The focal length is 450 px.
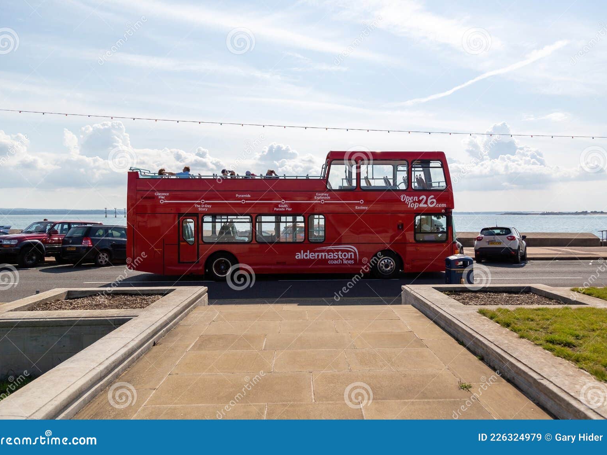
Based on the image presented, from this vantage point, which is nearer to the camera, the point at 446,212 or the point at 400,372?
the point at 400,372

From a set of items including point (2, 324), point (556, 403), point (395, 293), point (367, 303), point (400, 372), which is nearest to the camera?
point (556, 403)

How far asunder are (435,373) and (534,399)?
1012 millimetres

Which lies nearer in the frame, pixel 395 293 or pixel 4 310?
pixel 4 310

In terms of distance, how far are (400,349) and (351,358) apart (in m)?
0.79

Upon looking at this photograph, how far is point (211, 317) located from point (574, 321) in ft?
18.3

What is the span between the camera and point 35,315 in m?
6.58

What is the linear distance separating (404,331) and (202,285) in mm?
8002

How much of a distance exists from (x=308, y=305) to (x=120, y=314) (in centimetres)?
381

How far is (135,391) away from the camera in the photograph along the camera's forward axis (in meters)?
4.31

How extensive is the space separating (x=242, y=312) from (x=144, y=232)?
6.71 metres

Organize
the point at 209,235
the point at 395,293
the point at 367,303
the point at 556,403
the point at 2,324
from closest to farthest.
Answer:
1. the point at 556,403
2. the point at 2,324
3. the point at 367,303
4. the point at 395,293
5. the point at 209,235

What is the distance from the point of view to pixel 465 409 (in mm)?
3950

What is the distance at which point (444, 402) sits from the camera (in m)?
4.10

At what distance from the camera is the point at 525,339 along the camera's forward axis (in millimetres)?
5437

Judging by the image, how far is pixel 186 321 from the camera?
7363 mm

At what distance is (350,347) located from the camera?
588 centimetres

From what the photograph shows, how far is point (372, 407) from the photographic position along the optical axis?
398 centimetres

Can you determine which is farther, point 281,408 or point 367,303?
point 367,303

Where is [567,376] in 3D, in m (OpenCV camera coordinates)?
(2.44, 1.38, 4.19)

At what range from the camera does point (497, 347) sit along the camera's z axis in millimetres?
5093

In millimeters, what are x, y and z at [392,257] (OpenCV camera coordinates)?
(2810, 942, 14173)

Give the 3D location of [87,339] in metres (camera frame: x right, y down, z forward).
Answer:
(-3.11, 1.62, 6.45)
